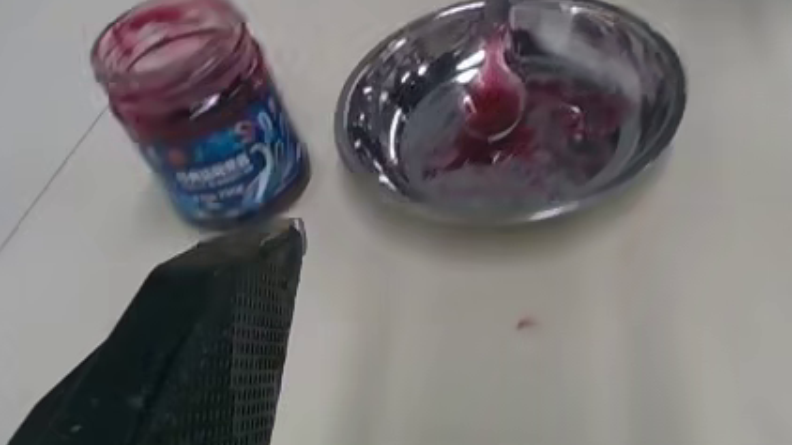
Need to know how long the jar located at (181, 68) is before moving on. 86 millimeters
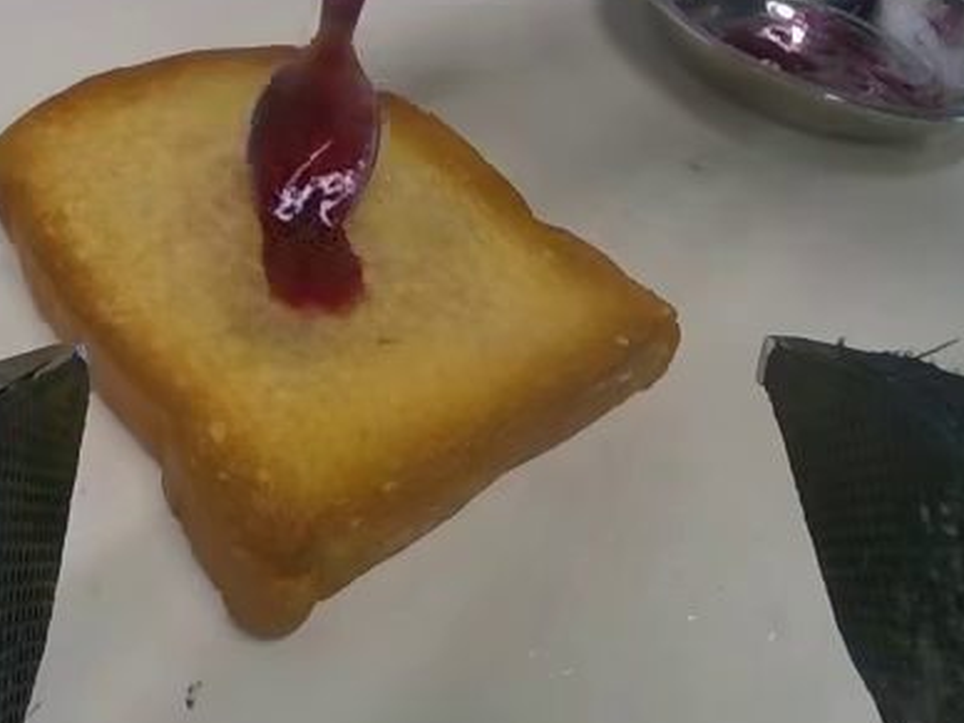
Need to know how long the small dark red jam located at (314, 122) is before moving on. 56 millimeters
